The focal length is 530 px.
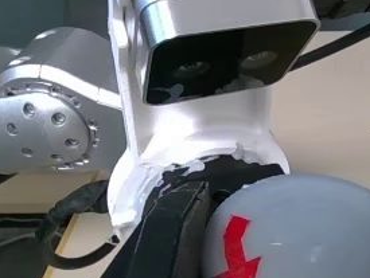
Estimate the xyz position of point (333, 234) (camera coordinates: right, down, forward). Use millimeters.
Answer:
(30, 20, 104)

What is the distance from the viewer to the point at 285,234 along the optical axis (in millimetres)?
105

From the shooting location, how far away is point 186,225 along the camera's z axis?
3.92 inches

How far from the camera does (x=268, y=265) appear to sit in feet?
0.331

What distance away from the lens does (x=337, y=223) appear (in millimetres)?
106

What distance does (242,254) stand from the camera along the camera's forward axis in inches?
4.10

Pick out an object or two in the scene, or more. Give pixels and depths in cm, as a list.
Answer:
- round grey cap (312, 262): 9.9 cm

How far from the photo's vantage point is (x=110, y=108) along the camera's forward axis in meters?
0.212

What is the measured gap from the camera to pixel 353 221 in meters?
0.106

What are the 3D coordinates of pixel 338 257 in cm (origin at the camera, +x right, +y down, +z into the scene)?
(3.0, 2.4, 10.0)

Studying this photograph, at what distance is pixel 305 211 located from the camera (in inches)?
4.29
